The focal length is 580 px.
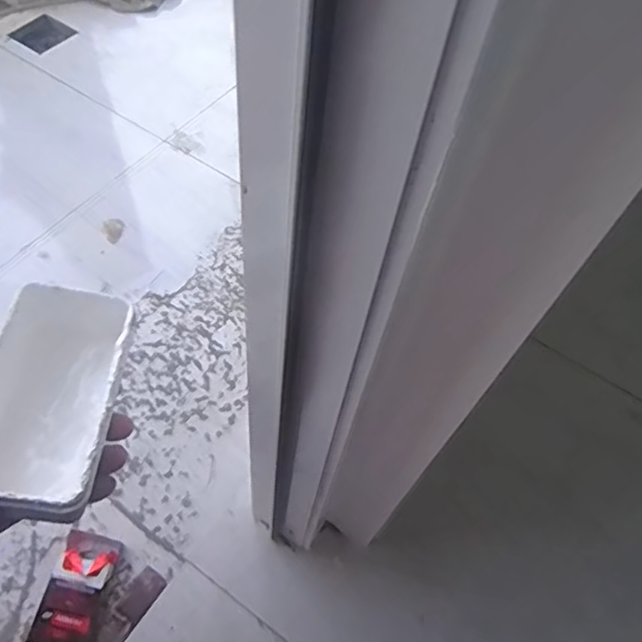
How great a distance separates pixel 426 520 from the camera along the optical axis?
2.224 feet

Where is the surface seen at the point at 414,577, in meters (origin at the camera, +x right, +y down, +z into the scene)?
(0.102, 0.280, 0.650)

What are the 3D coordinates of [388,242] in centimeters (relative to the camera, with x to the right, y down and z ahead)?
(2.3, -2.7, 20.3)

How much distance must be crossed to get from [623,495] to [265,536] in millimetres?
440

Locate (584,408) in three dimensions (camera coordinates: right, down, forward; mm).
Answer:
(345, 114, 780)

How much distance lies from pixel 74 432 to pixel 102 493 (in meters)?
0.044

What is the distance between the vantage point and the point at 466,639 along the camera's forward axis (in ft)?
2.012

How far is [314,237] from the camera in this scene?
0.216 meters

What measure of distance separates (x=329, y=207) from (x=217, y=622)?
1.784 ft

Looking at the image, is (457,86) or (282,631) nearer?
(457,86)

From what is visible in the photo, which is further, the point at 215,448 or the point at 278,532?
the point at 215,448

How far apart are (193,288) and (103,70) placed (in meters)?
0.542

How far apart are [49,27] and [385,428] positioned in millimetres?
1201

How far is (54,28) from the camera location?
117.9 cm

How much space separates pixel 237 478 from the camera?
70.0 centimetres

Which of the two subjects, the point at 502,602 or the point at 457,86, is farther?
the point at 502,602

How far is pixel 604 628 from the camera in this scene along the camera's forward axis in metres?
0.644

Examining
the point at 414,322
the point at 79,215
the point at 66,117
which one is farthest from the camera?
the point at 66,117

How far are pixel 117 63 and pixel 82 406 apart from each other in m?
0.912

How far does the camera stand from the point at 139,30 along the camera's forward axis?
1.105m

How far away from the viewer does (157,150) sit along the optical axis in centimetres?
98.9

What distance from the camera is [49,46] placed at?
3.821ft

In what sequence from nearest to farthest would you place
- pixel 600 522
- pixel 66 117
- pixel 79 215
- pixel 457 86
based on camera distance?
pixel 457 86, pixel 600 522, pixel 79 215, pixel 66 117
